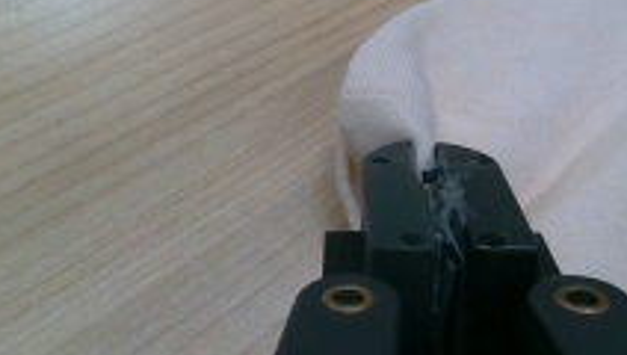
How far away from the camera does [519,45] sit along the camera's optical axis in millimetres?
131

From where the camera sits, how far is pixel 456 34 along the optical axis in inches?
5.04

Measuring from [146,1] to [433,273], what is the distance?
0.330ft

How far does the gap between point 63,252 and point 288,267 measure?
39 mm

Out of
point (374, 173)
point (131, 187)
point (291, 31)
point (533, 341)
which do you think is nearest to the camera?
point (533, 341)

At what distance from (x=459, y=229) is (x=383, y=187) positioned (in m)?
0.013

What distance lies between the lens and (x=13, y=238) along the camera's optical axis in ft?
0.379

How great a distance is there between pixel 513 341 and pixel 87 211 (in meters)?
0.079

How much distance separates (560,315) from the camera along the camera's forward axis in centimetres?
6.7

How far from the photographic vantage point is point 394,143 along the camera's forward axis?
0.337ft

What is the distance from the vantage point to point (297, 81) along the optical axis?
0.138 m

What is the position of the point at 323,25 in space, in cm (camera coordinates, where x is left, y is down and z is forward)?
(-0.3, -3.5, 14.7)

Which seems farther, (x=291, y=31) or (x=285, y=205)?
(x=291, y=31)

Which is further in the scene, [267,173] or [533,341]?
[267,173]

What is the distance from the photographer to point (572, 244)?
104 millimetres

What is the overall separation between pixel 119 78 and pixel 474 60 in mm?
72

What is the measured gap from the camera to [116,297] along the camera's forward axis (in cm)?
11.1

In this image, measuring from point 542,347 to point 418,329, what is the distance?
1.7 cm

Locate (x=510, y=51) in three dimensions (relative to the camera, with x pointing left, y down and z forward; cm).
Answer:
(-4.1, -2.6, 13.0)

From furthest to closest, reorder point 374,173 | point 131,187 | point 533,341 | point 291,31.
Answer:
point 291,31, point 131,187, point 374,173, point 533,341

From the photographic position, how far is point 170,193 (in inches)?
4.80

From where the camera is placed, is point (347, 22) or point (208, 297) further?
point (347, 22)

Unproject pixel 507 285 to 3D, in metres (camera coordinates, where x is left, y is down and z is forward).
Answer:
(-0.024, 0.013, 0.076)
